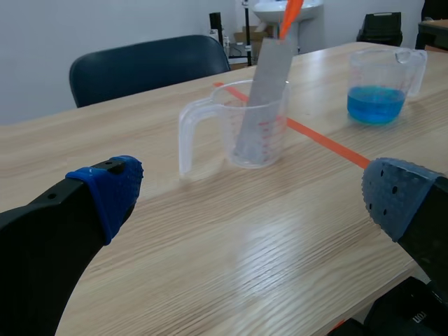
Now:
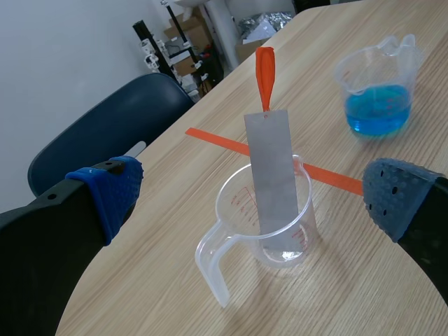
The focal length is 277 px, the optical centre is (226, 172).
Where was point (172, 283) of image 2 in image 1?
[150, 157]
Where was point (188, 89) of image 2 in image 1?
hidden
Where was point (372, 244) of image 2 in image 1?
[319, 175]
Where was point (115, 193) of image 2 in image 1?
on the gripper
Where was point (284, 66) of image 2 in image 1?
[319, 68]
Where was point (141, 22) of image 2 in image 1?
[218, 13]
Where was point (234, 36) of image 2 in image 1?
hidden
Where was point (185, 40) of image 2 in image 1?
[248, 44]
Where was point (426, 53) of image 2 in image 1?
[438, 89]
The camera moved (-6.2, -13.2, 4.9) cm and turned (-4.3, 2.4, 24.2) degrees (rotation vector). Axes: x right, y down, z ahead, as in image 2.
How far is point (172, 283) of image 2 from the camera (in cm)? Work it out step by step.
Match in image 1: (150, 157)
Lens distortion: small
Without the rotation = (150, 157) rotated by (4.3, -2.4, -24.2) degrees = (134, 172)
Disparity in y = 172 - 283 = -111 px
Pixels from centre = 172 - 172 = 0 px
Depth = (focal length × move down - pixels from centre × move ahead) / disparity = (277 × (-13.2) - 0 × 4.9) / (-111) = (-3656.4 - 0) / (-111) = -3656.4 / (-111) = 32.9 cm
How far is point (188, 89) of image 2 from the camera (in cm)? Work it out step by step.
Match in image 1: hidden, so can't triangulate
Depth ≈ 212.3 cm
